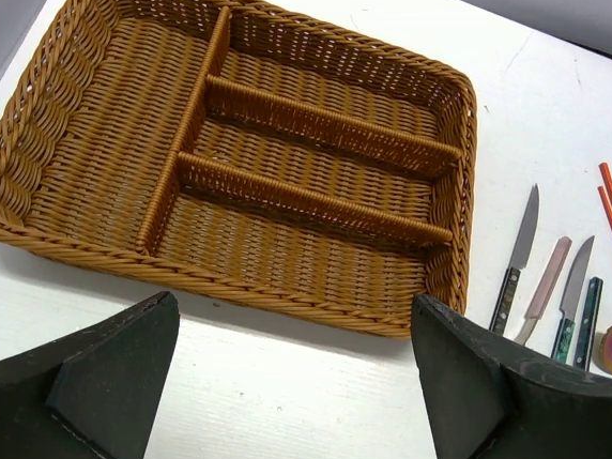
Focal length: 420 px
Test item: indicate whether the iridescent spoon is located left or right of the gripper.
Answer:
right
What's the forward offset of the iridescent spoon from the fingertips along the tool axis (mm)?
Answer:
117
